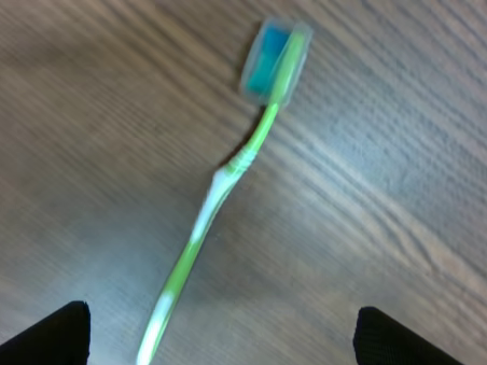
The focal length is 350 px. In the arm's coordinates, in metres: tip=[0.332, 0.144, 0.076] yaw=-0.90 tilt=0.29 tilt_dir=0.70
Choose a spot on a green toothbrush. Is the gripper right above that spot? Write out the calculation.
Green toothbrush: pixel (280, 46)
Where the gripper would land: (225, 232)
Gap right in the image ≈ 0.024 m
Gap up in the image ≈ 0.088 m
Image right, in the arm's axes = (cos(yaw), sin(yaw)) = (cos(-0.90), sin(-0.90)) = (0.622, -0.783)
Image up, in the arm's axes = (-sin(yaw), cos(yaw)) = (0.783, 0.622)
Move = gap right × image right + gap up × image up = 0.024 × (0.622, -0.783) + 0.088 × (0.783, 0.622) = (0.084, 0.036) m
Goal = tip + move = (0.332, 0.144) + (0.084, 0.036) = (0.416, 0.180) m
Distance to move = √(0.084² + 0.036²) = 0.091 m
Lined up (within 0.02 m)? 0.091 ≥ 0.02, so no
